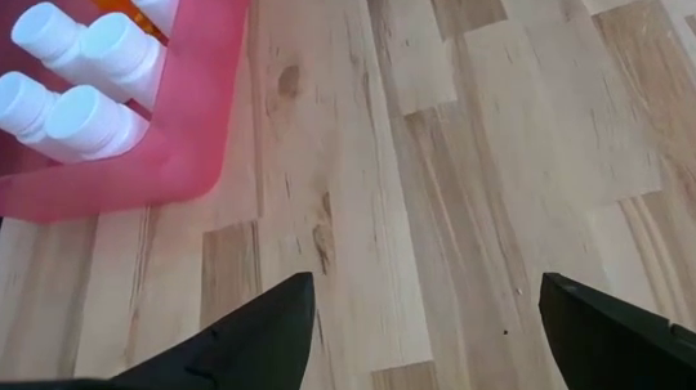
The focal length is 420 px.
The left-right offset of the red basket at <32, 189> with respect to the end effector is 230 millimetres to the left.
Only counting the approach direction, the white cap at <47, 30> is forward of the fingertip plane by 204 millimetres.
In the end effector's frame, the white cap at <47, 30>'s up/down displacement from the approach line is 76 millimetres up.
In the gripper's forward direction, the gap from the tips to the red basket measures 146 millimetres.
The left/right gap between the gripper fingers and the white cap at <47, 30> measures 239 millimetres to the left.
